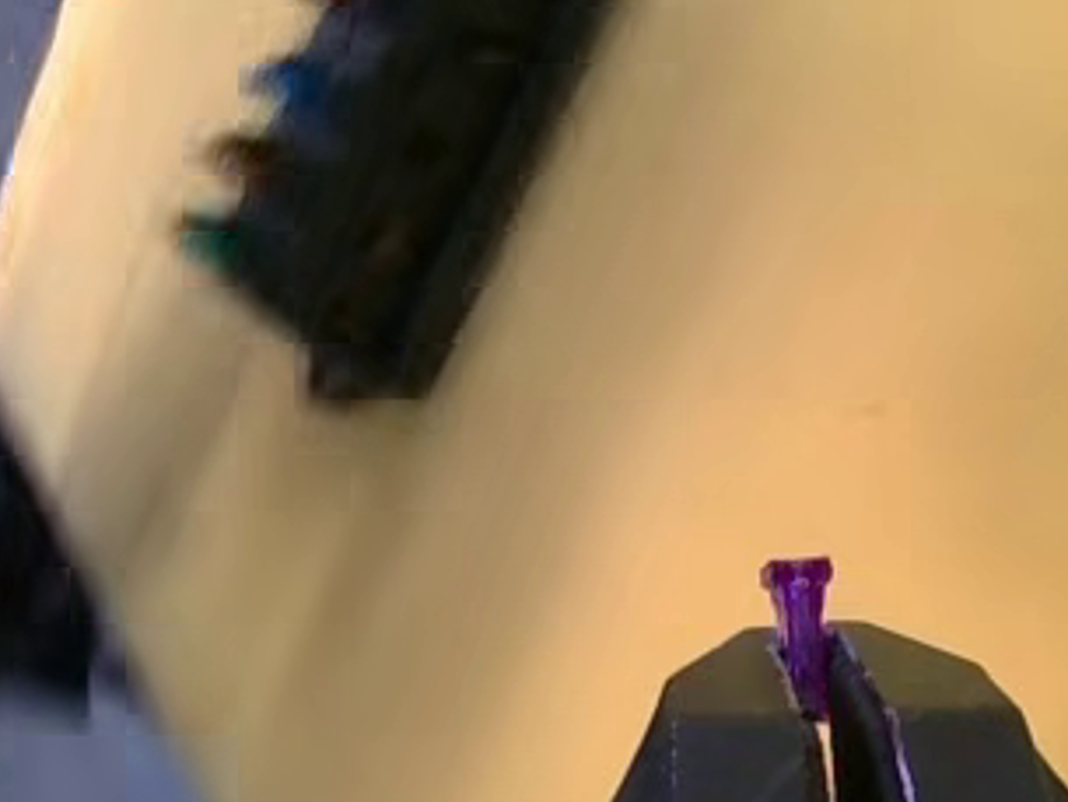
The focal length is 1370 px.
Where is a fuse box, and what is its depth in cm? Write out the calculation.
Location: (425, 61)
Edges: (311, 25), (550, 134)
Size in the image = sqrt((550 - 311)**2 + (134 - 25)**2) = 263 px
True size ~ 4.1 cm
Distance from the camera = focal length * true size / size in the image = 1370 * 4.1 / 263 = 21.4 cm
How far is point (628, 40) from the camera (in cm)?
21.4
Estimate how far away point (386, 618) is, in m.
0.233
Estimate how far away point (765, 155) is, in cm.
18.4
